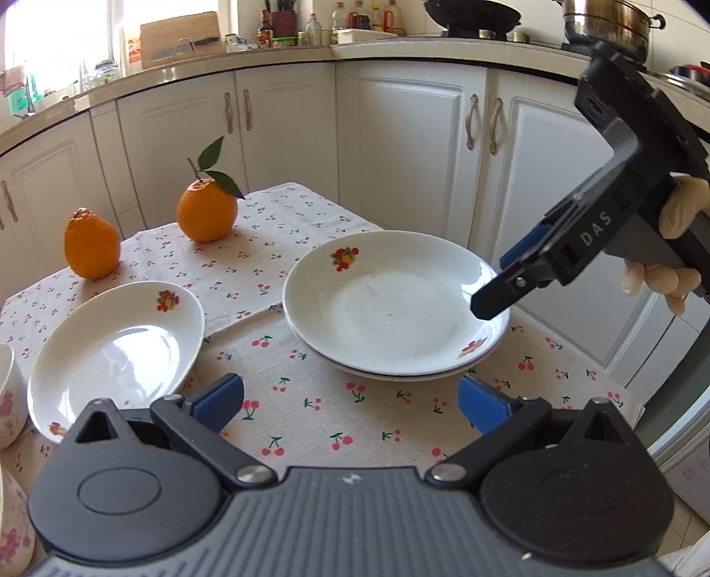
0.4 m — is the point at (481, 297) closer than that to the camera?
yep
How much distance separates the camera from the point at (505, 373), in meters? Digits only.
0.234
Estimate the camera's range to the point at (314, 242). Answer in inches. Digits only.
15.4
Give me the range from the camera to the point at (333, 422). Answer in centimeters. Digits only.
20.8
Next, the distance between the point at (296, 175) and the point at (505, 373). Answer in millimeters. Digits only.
1108
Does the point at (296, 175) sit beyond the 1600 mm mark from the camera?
nope
